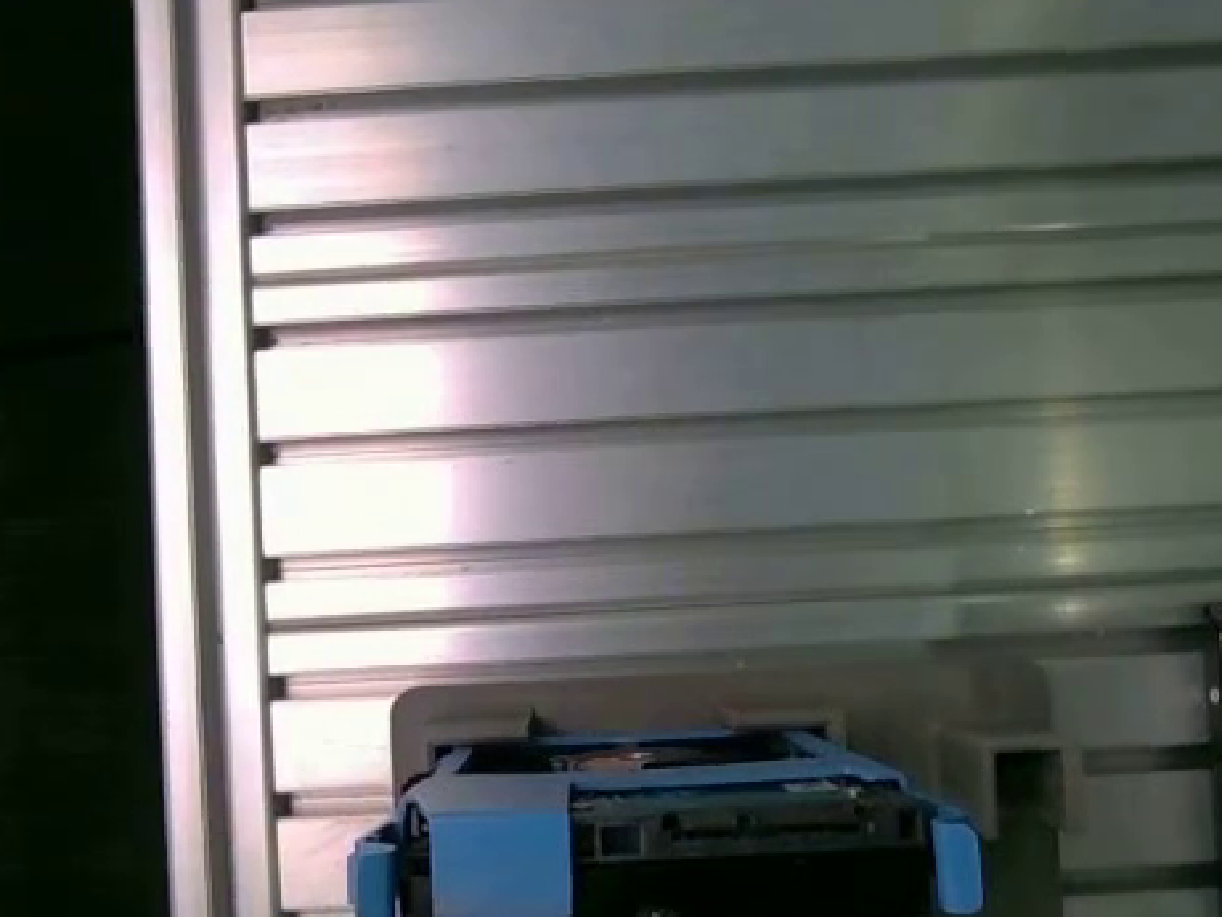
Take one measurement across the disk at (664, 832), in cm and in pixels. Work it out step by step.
Physical size ~ 11.1 cm
Opposite edges: (359, 844), (971, 821)
Apparent size = sqrt((971 - 359)**2 + (844 - 821)**2) = 612 px
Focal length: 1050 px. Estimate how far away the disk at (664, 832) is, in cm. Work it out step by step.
Depth = focal length * physical size / apparent size = 1050 * 11.1 / 612 = 19.0 cm
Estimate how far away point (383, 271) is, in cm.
35.7
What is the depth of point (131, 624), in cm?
116.2
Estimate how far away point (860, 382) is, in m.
0.35
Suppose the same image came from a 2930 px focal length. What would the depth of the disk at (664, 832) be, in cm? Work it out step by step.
Depth = focal length * physical size / apparent size = 2930 * 11.1 / 612 = 53.1 cm
